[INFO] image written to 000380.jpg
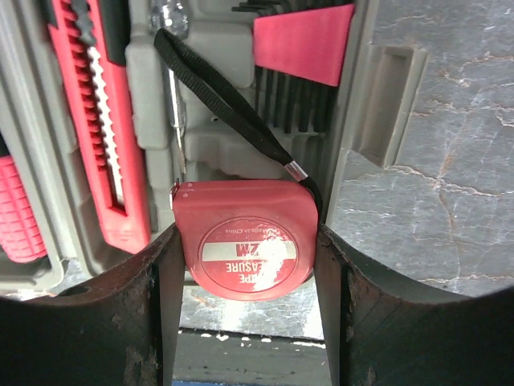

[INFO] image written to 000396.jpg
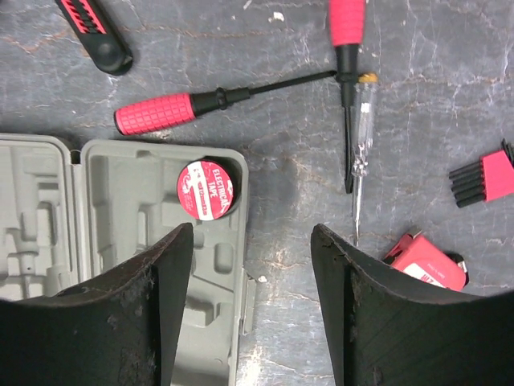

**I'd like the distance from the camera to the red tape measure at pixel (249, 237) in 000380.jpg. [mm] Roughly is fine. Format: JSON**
{"answer_mm": 128}

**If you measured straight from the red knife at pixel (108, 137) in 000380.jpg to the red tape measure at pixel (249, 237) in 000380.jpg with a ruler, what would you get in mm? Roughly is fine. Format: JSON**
{"answer_mm": 71}

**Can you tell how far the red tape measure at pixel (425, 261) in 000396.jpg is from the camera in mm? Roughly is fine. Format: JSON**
{"answer_mm": 241}

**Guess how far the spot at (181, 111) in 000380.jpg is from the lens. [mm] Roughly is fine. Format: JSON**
{"answer_mm": 128}

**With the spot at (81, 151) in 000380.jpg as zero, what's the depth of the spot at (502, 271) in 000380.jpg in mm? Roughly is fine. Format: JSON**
{"answer_mm": 77}

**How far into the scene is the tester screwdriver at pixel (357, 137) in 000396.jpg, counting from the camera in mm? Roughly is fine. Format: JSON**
{"answer_mm": 241}

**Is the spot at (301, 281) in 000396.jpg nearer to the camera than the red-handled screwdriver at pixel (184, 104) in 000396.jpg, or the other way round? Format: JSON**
{"answer": "red-handled screwdriver at pixel (184, 104) in 000396.jpg"}

